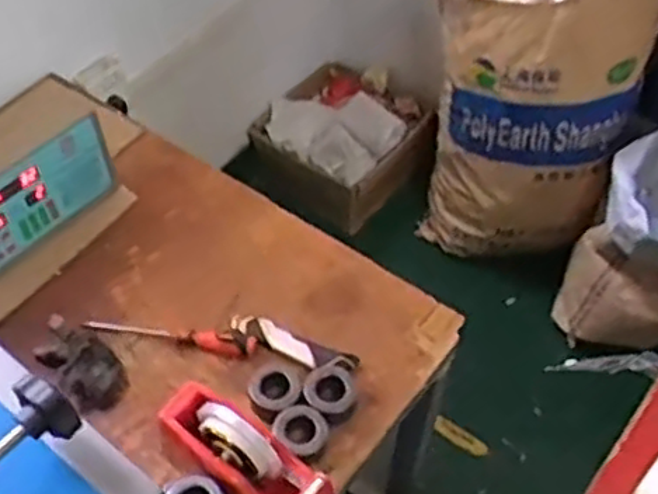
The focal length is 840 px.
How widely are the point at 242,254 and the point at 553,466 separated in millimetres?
853

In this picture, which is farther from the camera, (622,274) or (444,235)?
(444,235)

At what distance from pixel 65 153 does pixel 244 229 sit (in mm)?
251

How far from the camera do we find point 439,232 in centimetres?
187.1

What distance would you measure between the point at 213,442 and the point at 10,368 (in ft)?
0.717

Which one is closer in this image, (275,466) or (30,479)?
(30,479)

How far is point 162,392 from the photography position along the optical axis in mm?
1001

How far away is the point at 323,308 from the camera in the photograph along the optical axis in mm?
1044

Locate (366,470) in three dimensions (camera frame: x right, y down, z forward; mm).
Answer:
(66, 394, 1464)

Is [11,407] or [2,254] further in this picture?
[2,254]

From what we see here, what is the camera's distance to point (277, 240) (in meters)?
1.083

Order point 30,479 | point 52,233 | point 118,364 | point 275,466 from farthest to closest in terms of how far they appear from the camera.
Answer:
point 52,233
point 118,364
point 275,466
point 30,479

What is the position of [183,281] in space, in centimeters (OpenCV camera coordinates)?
(-18.9, 4.5, 107.6)

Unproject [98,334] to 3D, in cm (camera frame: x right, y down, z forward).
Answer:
(-28.2, 10.7, 101.2)

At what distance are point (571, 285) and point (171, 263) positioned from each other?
948 mm

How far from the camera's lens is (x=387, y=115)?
184.9 centimetres

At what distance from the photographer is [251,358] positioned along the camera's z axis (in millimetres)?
1008

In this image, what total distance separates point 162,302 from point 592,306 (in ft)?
3.218

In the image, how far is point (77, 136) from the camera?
1.078 m

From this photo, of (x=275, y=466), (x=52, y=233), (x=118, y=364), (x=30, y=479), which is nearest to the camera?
(x=30, y=479)

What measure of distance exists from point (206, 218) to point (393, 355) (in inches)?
12.58

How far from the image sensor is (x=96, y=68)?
1375 mm

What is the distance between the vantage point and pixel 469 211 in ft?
5.832
